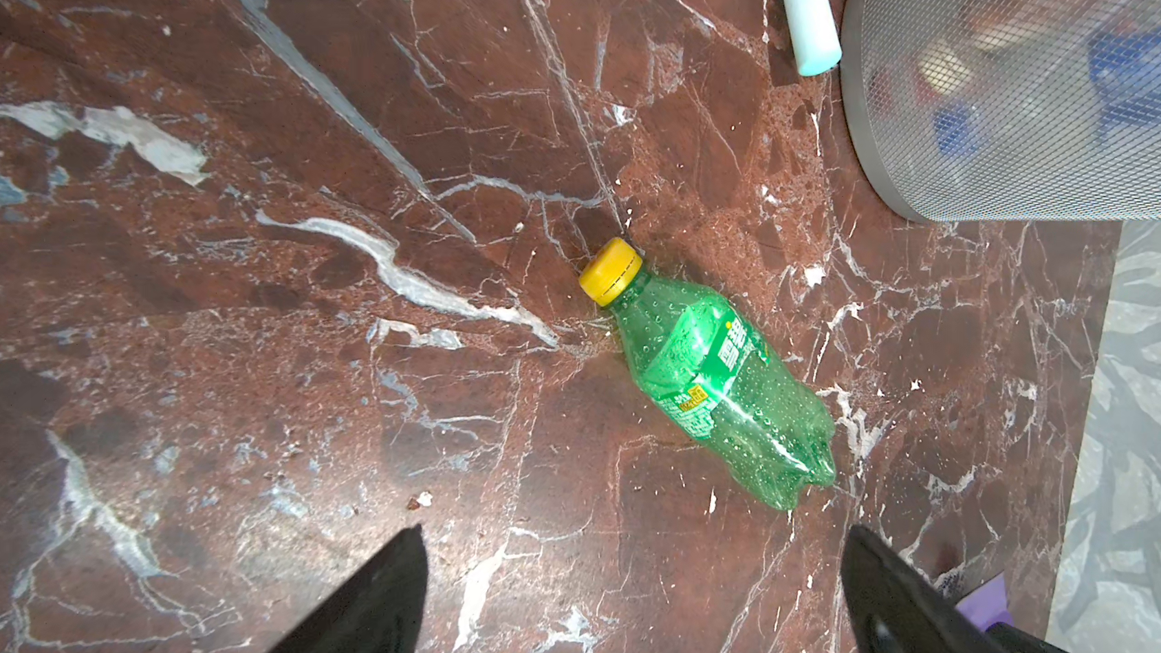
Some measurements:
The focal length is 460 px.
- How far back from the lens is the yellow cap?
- From the lens, the yellow cap is about 21.3 cm away.
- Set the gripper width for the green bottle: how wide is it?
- The green bottle is approximately 5.7 cm in width.
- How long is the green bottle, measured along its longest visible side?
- Physically, the green bottle is about 15.7 cm in length.
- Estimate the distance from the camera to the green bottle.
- The distance between the lens and the green bottle is 21.2 cm.
